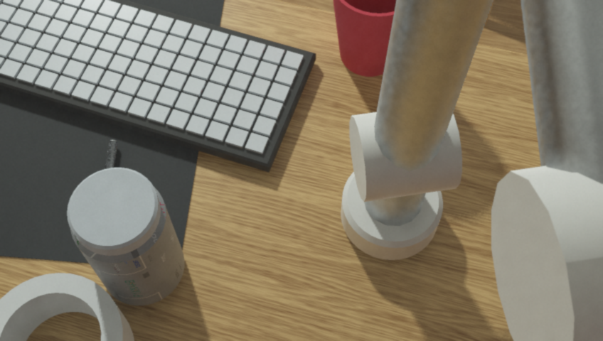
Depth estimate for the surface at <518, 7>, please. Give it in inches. about 73.7 inches
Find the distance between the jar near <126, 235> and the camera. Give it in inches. about 21.2 inches
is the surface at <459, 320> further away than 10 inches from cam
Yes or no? yes
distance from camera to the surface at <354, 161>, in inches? about 23.4 inches
